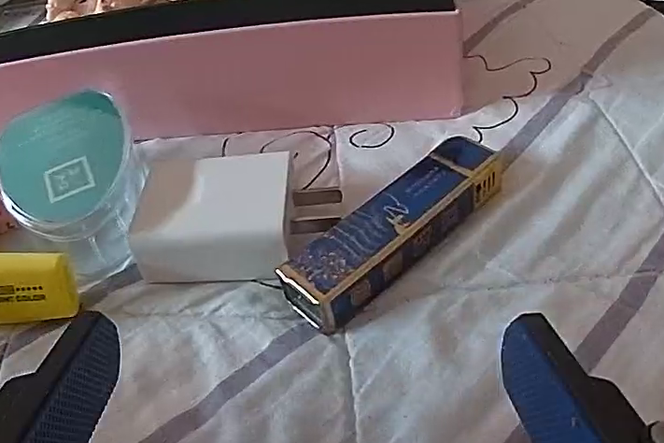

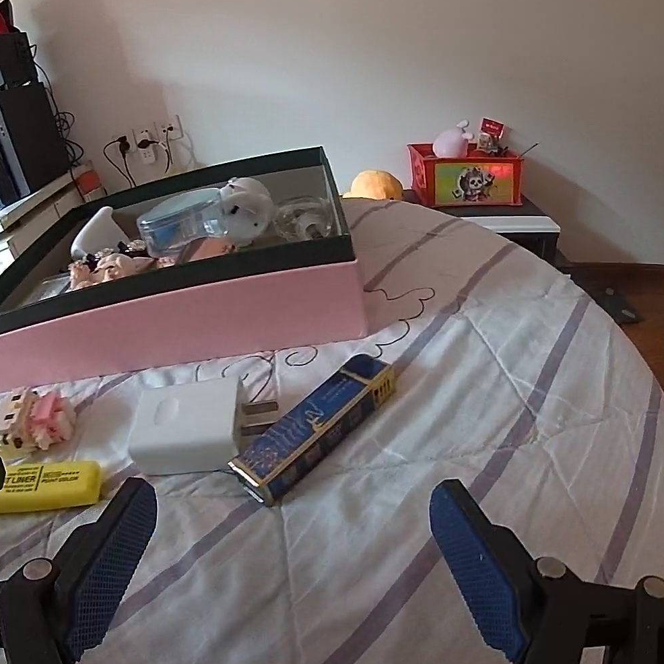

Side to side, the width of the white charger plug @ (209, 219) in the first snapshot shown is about 4.9 centimetres.
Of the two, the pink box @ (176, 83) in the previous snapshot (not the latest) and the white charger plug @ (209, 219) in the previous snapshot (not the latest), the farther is the pink box.
